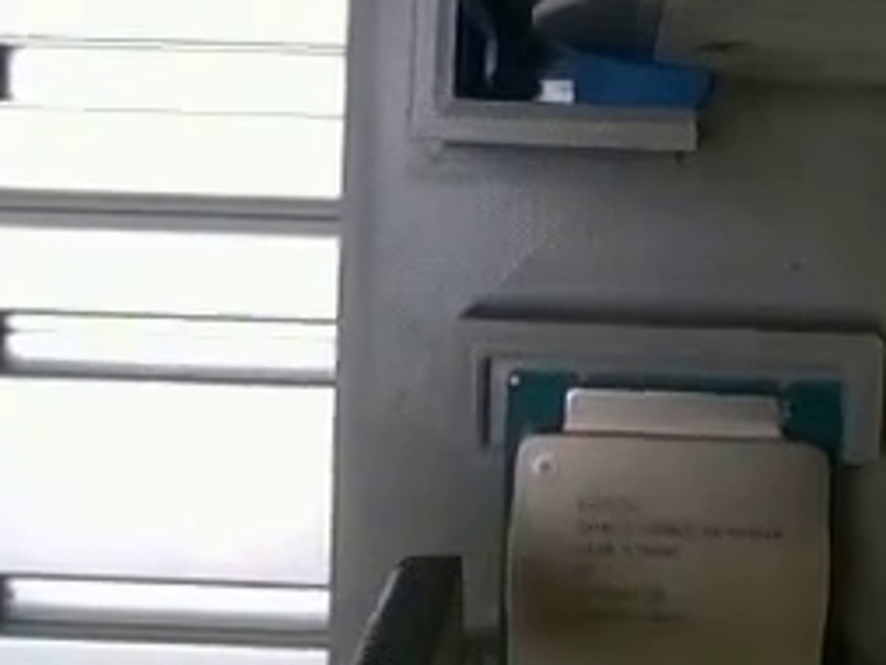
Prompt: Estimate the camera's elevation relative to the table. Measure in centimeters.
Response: The camera is at 19.7cm.

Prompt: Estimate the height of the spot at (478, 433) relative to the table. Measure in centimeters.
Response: Its height is 1.5cm.

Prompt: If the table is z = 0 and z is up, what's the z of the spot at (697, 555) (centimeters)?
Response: It's 1.6cm up.

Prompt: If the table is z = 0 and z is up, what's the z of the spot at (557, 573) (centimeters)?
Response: It's 1.7cm up.

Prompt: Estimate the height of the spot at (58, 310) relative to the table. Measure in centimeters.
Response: It's 0.0cm up.

